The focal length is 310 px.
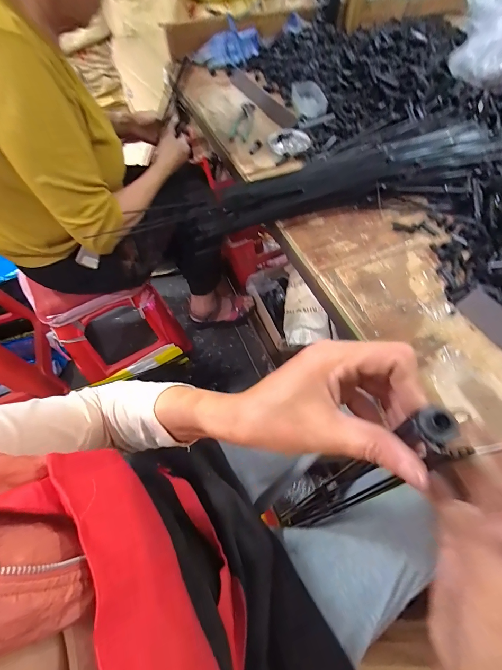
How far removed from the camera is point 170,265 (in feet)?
2.684

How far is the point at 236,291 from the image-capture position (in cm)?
112.5

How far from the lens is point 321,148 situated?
2.163 feet

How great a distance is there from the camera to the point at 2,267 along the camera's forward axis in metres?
1.508

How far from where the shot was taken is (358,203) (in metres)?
0.568

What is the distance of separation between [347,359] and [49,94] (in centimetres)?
60.6

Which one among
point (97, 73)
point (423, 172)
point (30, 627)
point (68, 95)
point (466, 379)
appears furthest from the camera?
point (97, 73)

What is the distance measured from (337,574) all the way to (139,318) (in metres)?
1.187

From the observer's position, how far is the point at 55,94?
1.572 ft

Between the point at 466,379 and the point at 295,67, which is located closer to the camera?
the point at 466,379

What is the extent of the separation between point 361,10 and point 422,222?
37.12 inches

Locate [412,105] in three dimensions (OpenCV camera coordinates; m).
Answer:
(0.350, -0.495, 0.663)

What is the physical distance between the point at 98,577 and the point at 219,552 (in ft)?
0.740

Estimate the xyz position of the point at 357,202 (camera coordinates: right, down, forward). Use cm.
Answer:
(19.7, -24.5, 56.7)

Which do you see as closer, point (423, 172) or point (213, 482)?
point (213, 482)

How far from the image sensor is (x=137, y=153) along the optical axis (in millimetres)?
792

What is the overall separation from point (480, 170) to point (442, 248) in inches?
7.41

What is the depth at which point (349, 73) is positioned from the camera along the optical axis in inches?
30.30

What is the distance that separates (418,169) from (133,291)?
745 millimetres

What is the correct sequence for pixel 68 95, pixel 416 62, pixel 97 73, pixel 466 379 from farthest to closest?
pixel 97 73 > pixel 416 62 > pixel 68 95 > pixel 466 379

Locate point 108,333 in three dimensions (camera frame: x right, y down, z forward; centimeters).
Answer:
(-62.6, -0.8, 134.4)

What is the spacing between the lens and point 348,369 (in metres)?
0.180

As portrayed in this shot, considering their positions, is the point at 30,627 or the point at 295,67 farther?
the point at 295,67
